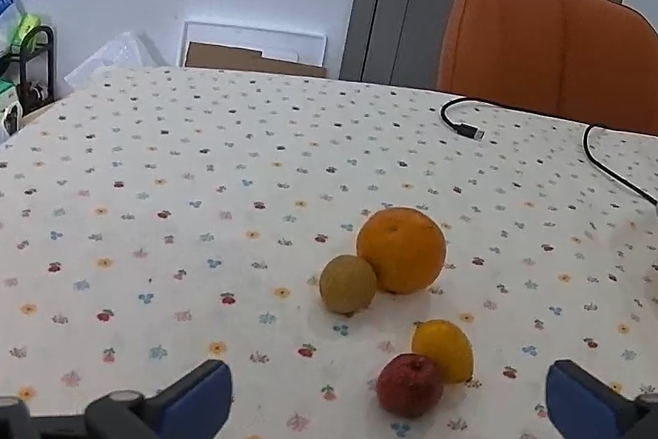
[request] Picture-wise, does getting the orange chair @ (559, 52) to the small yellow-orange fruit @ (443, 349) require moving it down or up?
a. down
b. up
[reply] a
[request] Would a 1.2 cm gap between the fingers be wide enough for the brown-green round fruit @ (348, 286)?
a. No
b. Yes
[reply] a
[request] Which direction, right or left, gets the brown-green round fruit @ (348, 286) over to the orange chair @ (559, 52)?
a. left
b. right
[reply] b
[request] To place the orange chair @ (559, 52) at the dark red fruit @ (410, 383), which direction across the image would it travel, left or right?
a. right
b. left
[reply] b
